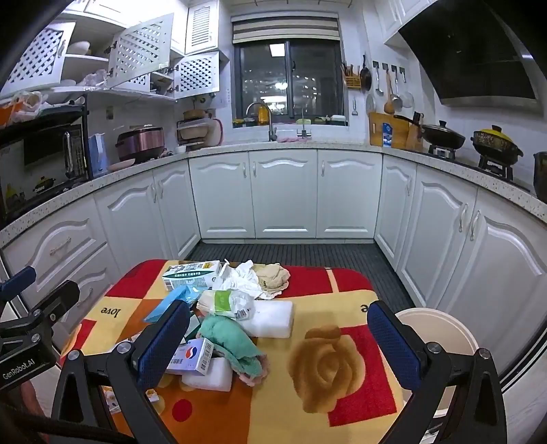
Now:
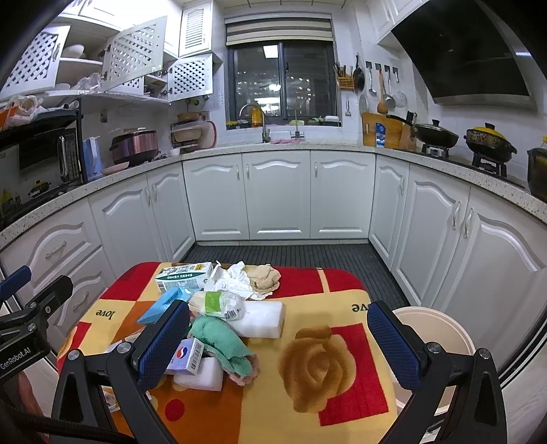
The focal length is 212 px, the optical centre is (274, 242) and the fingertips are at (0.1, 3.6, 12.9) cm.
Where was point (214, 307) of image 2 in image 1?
[224, 307]
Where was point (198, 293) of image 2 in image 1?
[207, 292]
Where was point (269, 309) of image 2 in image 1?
[279, 308]
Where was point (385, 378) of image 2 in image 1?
[394, 379]
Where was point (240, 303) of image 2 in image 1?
[250, 302]
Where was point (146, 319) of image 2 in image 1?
[153, 317]
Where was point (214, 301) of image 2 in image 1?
[224, 300]
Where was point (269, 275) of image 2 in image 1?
[278, 274]
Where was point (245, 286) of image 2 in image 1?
[254, 285]
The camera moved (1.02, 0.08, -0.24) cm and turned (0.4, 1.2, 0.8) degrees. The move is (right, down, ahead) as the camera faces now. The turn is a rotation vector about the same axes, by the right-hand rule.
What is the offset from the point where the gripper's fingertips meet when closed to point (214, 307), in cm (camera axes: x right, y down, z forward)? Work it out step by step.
Same point in image 1: (224, 307)
Lens distortion: small
Corrected for the turn = (224, 307) rotated by (-0.4, -1.2, -0.8) degrees = (220, 310)
Disparity in x = 220 - 214 = 6 px, too small to triangulate
Depth ≈ 27.5 cm
Right of the camera ≈ -8.2 cm
Down from the camera ≈ 9.1 cm
From the fingertips = (right, down, depth) - fingertips = (-8.2, 9.1, 27.5) - (0.1, 3.6, 12.9) = (-8.3, 5.5, 14.6) cm
Between the fingers? no
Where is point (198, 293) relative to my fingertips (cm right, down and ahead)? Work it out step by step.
Same point in image 1: (207, 292)
Lens distortion: small
Corrected for the turn = (207, 292) rotated by (-0.4, -1.2, -0.8) degrees = (203, 295)
Disparity in x = 203 - 198 = 5 px, too small to triangulate
Depth ≈ 30.3 cm
Right of the camera ≈ -11.6 cm
Down from the camera ≈ 7.8 cm
From the fingertips = (right, down, depth) - fingertips = (-11.6, 7.8, 30.3) - (0.1, 3.6, 12.9) = (-11.7, 4.2, 17.4) cm
Between the fingers? no
